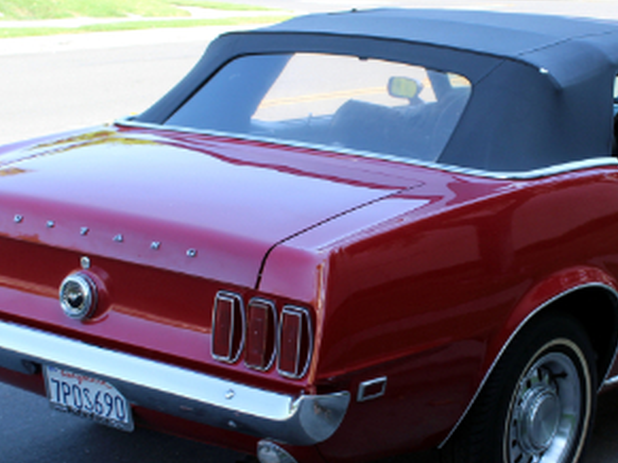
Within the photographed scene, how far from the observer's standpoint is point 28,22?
23.8 m

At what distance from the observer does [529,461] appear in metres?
4.01

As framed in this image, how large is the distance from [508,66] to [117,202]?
4.37ft

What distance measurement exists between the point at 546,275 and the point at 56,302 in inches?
56.2

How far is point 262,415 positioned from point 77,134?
5.96ft

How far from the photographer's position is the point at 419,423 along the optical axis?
138 inches

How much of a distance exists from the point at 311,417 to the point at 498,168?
1092mm

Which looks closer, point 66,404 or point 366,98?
point 66,404

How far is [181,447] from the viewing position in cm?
470

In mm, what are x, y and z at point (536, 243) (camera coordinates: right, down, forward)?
(667, 35, 3717)

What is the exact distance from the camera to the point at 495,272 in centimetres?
358

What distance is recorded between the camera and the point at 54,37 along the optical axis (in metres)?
20.8

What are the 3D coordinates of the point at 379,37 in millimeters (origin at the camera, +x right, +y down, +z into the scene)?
(246, -683, 4478)

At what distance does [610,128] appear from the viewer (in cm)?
423

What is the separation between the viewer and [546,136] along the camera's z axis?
4.01m

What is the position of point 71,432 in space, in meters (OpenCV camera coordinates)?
(-0.88, 0.74, 4.85)

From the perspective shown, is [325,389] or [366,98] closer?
[325,389]

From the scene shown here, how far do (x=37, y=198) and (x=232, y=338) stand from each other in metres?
0.84

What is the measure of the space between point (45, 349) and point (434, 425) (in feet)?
3.69

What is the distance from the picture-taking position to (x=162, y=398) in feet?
11.3

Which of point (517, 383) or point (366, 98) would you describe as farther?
point (366, 98)
